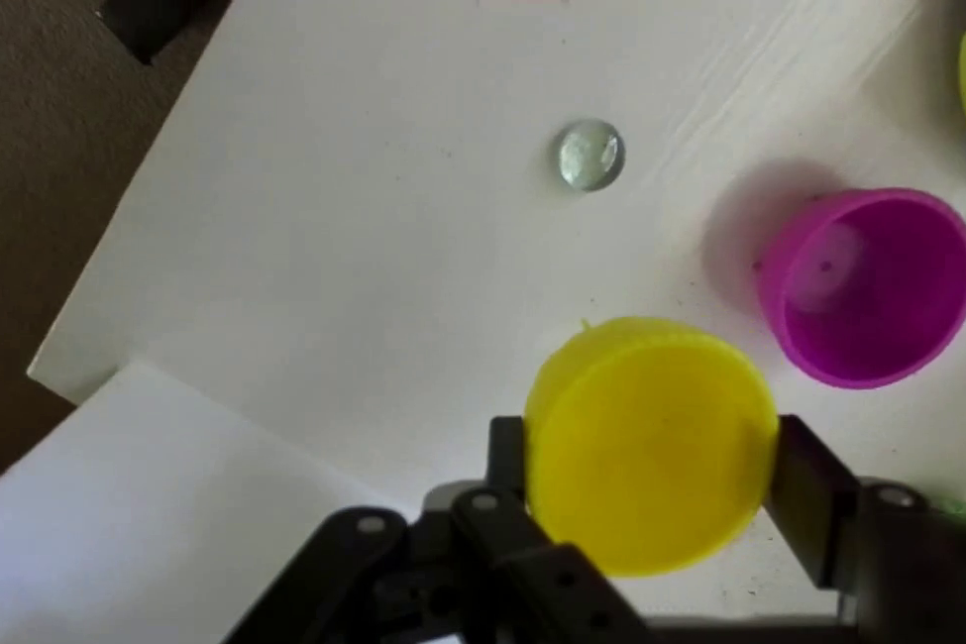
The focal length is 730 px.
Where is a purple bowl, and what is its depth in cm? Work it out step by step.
Pixel: (898, 277)
Edge pixels: (828, 195), (916, 371)
Apparent size = sqrt((916 - 828)**2 + (371 - 195)**2) = 197 px
True size ~ 6.1 cm
Depth = focal length * true size / apparent size = 730 * 6.1 / 197 = 22.6 cm
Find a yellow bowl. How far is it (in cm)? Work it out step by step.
Pixel: (653, 466)
Edge pixels: (651, 317), (651, 575)
Apparent size = 575 - 317 = 258 px
True size ~ 6.0 cm
Depth = focal length * true size / apparent size = 730 * 6.0 / 258 = 17.0 cm
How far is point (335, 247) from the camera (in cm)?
23.0
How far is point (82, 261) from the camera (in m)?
1.16
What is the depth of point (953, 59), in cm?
22.3
